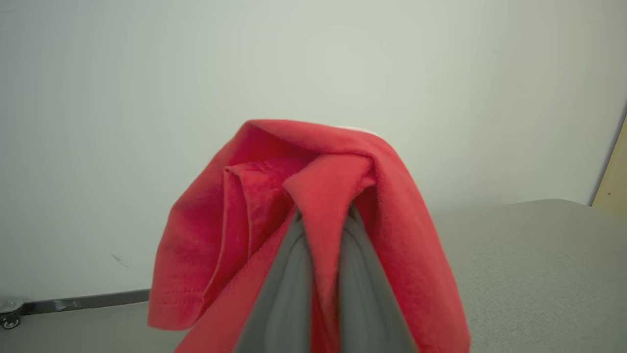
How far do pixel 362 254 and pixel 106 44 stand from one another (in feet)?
2.556

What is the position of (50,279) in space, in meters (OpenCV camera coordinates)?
(-0.808, 0.256, 0.707)

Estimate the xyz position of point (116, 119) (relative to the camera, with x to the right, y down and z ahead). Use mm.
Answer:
(-501, -194, 606)

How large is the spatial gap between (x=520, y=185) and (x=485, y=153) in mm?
244

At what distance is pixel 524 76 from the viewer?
74.7 centimetres

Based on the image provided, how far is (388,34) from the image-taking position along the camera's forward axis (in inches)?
25.53

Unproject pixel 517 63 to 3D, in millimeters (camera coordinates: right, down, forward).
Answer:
(635, -411, 727)

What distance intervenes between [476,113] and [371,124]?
359 mm

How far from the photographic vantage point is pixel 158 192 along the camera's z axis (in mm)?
696

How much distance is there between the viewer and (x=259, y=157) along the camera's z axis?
0.380ft

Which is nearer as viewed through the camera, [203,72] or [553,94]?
[203,72]

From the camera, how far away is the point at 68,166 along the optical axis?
0.617 m

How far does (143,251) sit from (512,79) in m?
1.283

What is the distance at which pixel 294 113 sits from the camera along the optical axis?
2.272ft

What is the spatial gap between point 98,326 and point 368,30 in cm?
115.7

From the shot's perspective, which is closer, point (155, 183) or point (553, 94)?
point (155, 183)

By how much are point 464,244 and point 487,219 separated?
0.549ft

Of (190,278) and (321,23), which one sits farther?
(321,23)

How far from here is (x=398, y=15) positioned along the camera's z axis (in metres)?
0.634

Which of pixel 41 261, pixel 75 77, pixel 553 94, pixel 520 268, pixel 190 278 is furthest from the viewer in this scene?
pixel 553 94

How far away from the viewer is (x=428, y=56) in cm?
68.5

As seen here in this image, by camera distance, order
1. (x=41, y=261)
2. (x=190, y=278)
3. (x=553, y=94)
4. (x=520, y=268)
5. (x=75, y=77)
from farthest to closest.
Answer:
(x=553, y=94) → (x=41, y=261) → (x=75, y=77) → (x=520, y=268) → (x=190, y=278)

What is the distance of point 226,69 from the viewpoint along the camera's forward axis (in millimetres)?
617
